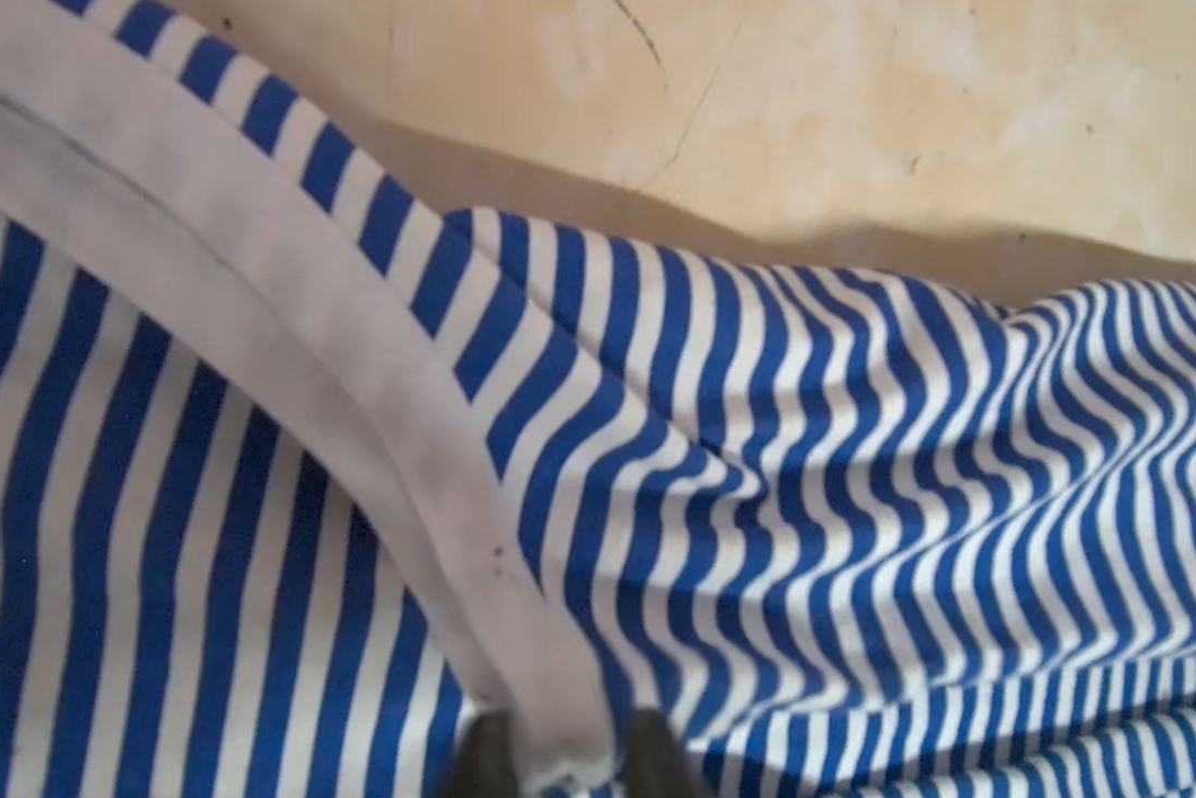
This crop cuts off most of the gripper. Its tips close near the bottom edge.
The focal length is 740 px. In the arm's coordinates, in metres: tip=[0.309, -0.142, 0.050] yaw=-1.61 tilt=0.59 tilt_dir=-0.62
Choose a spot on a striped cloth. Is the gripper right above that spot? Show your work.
Striped cloth: pixel (1103, 604)
Going straight down, the gripper lands at: (536, 734)
Error right in the image ≈ 0.149 m
Error up in the image ≈ -0.008 m (as if seen from straight overhead; perspective puts the point's pixel above the landing spot)
Image right, in the arm's axes = (cos(yaw), sin(yaw)) = (cos(-1.61), sin(-1.61)) = (-0.039, -0.999)
Image up, in the arm's axes = (-sin(yaw), cos(yaw)) = (0.999, -0.039)
Move = error right · image right + error up · image up = 0.149 · (-0.039, -0.999) + (-0.008) · (0.999, -0.039) = (-0.014, -0.149) m
Target = tip + move = (0.309, -0.142) + (-0.014, -0.149) = (0.295, -0.291) m
Length of the move = √((-0.014)² + (-0.149)²) = 0.150 m
Lined up (within 0.02 m)? 0.150 ≥ 0.02, so no
